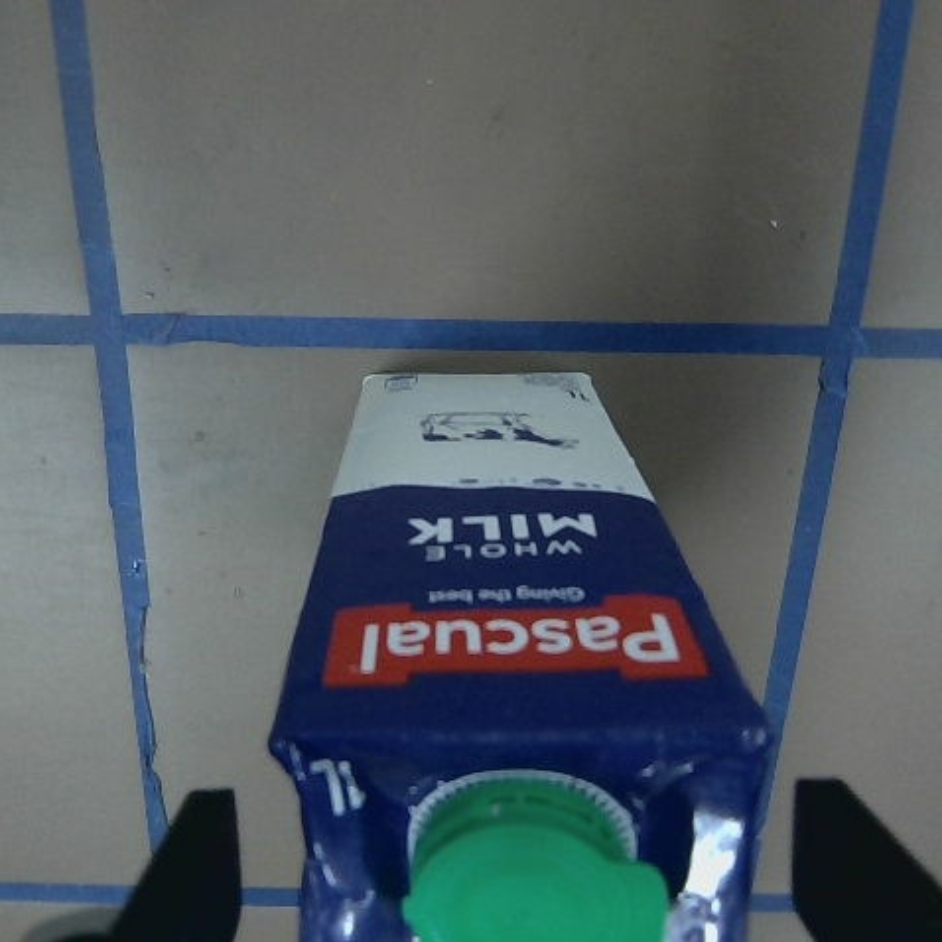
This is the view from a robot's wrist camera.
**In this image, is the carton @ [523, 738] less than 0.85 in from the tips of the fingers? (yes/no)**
No

